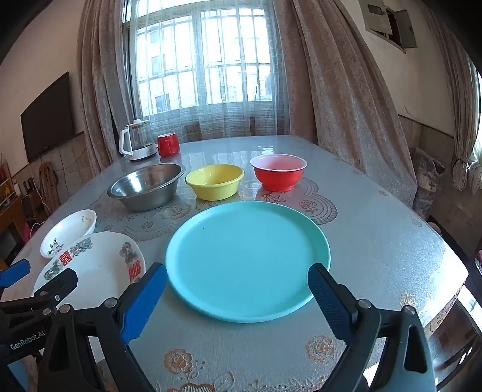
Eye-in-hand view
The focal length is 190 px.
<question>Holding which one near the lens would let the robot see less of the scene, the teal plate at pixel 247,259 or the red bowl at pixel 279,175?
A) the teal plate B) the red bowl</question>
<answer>A</answer>
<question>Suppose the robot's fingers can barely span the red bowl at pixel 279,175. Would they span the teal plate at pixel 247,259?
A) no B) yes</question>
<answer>A</answer>
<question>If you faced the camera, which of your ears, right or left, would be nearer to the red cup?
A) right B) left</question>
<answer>A</answer>
